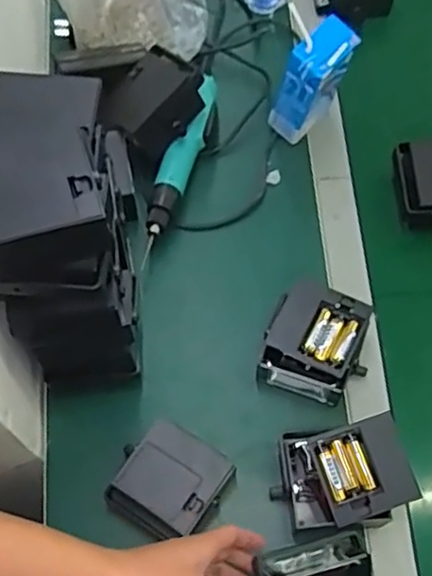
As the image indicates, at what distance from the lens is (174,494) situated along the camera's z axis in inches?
20.90

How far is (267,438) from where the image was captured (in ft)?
1.95

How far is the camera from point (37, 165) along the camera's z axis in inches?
17.71

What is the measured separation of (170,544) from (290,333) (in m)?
0.25

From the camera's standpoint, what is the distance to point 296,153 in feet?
2.56

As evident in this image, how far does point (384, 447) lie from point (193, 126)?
402 mm

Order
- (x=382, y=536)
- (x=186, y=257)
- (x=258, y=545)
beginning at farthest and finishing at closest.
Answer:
(x=186, y=257) → (x=382, y=536) → (x=258, y=545)

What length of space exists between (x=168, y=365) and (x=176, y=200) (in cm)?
18.3

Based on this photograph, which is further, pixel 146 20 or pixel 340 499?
pixel 146 20

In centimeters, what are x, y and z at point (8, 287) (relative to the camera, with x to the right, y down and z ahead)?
(-14.9, 0.1, 46.0)

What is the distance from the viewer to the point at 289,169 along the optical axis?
769mm

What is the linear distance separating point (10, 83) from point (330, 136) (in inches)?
15.05

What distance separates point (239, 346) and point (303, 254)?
0.406ft

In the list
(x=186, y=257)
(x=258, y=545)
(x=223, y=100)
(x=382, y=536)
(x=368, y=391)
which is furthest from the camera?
(x=223, y=100)

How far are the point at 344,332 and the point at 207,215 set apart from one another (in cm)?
21.7

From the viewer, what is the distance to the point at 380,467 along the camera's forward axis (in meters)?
0.53

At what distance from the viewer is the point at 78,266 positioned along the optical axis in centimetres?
45.6

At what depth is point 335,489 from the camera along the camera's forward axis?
53.0cm

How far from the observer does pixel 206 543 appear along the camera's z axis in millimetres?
449

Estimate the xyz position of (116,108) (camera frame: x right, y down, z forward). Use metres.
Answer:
(-0.109, -0.187, 0.746)

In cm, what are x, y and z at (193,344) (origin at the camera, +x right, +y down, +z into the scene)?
(-2.3, 6.0, 64.9)

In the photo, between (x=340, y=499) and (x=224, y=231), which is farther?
(x=224, y=231)

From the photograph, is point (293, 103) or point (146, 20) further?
point (146, 20)
